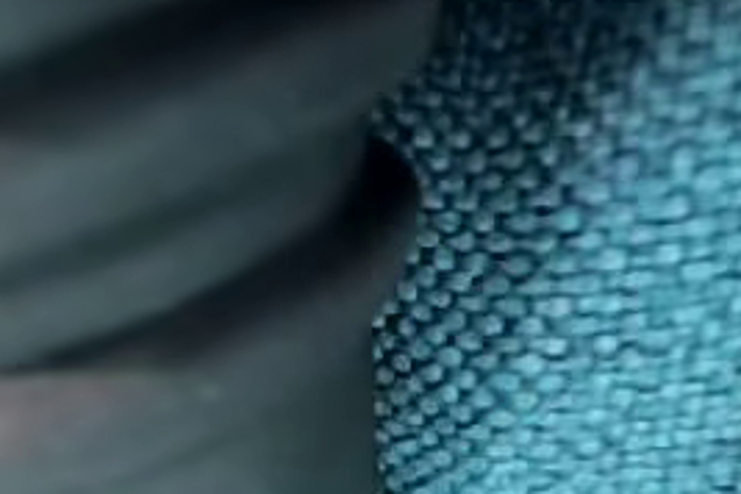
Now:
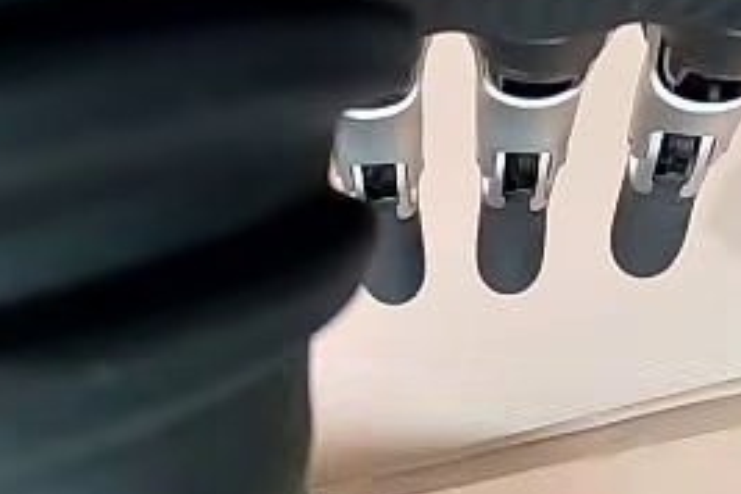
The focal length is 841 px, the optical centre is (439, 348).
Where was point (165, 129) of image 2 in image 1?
on the gripper
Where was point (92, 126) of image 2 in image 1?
on the gripper
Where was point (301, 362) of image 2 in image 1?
on the gripper
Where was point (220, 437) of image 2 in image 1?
on the gripper
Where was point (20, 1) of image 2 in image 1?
on the gripper
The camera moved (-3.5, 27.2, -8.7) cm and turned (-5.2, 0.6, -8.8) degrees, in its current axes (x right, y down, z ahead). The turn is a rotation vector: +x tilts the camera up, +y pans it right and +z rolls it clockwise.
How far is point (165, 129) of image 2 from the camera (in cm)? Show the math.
Same point in image 1: it moves with the camera, so can't triangulate
Estimated depth ≈ 5.4 cm
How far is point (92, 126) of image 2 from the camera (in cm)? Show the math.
Same point in image 1: it moves with the camera, so can't triangulate
Estimated depth ≈ 5.2 cm
